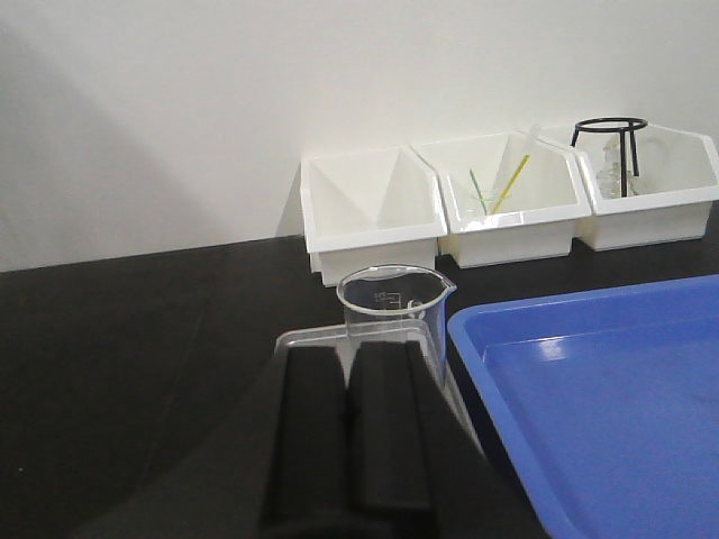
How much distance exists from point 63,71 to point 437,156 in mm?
522

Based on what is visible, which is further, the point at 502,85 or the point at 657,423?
the point at 502,85

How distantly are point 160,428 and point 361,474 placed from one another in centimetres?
39.3

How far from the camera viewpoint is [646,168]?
740 mm

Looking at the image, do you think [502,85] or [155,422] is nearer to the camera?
[155,422]

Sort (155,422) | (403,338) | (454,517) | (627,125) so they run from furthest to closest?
1. (627,125)
2. (155,422)
3. (403,338)
4. (454,517)

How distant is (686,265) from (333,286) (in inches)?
14.90

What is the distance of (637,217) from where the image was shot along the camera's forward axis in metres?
0.631

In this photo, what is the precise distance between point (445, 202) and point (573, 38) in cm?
35.7

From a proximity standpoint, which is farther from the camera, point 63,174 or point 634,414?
point 63,174

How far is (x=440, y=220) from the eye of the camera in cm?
60.6

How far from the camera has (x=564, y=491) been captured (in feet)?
1.068

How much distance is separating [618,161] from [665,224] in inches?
3.71

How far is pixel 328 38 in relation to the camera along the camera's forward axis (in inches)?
29.58

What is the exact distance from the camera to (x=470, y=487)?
74mm

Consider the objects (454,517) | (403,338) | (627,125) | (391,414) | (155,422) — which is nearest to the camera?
(454,517)

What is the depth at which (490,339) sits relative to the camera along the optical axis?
0.474 metres

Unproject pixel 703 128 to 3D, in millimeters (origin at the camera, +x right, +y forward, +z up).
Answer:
(539, 837, 179)

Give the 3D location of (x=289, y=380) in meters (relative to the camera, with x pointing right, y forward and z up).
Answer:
(-0.010, 0.100, -0.024)

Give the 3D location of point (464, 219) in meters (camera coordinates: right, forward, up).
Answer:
(0.131, 0.609, 0.031)

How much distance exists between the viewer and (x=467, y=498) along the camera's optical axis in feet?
0.235

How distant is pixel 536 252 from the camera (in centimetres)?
64.2

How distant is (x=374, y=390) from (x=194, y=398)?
40.0 centimetres
